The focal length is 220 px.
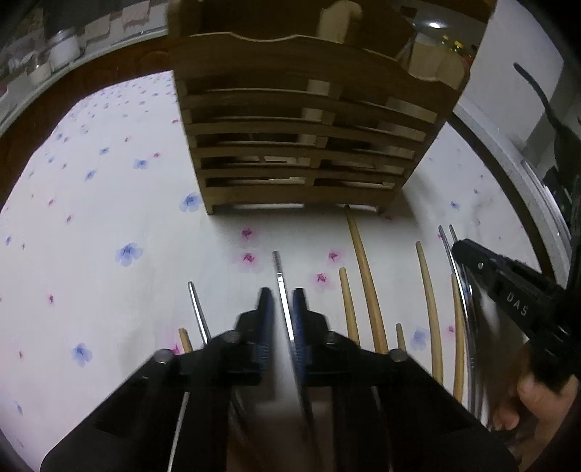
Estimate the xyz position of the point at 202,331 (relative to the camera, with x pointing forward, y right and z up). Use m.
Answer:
(0.111, -0.043, -0.052)

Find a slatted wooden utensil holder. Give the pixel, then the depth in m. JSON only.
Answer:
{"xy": [301, 145], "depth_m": 0.110}

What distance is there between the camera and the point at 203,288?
124 mm

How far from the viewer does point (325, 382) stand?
0.066 m

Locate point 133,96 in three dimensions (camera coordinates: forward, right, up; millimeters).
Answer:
(249, -237, 230)

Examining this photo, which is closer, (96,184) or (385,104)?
(385,104)

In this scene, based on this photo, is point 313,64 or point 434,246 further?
point 434,246

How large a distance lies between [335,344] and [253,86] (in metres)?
0.111

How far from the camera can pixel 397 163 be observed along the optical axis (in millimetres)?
123

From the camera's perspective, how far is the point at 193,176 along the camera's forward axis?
0.167 m

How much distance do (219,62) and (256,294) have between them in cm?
11.8

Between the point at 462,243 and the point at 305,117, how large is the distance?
169mm

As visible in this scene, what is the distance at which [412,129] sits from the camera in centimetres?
10.0

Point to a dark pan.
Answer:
[551, 120]

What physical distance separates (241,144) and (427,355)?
0.176m

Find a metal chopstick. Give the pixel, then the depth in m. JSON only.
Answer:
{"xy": [279, 276], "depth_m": 0.133}

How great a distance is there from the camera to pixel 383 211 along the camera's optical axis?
169mm

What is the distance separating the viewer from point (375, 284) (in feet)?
0.449

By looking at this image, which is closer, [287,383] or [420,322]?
[287,383]

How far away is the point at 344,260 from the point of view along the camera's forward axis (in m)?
0.144
